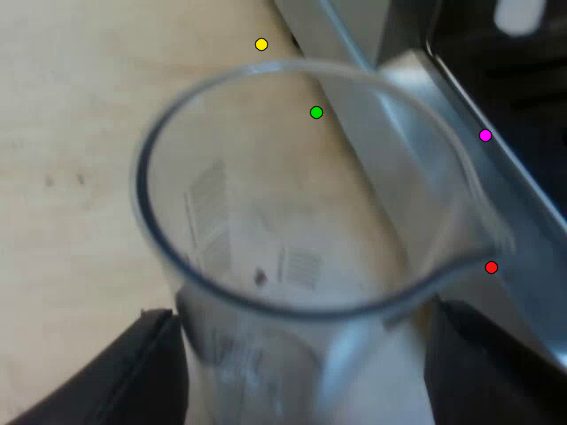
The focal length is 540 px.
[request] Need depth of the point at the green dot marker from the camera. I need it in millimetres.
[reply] about 253 mm
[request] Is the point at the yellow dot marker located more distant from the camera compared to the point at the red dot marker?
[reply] yes
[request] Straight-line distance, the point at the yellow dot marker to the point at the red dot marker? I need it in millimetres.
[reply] about 180 mm
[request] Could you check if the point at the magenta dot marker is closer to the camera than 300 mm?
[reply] yes
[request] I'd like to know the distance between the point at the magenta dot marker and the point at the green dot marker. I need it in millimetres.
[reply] about 97 mm
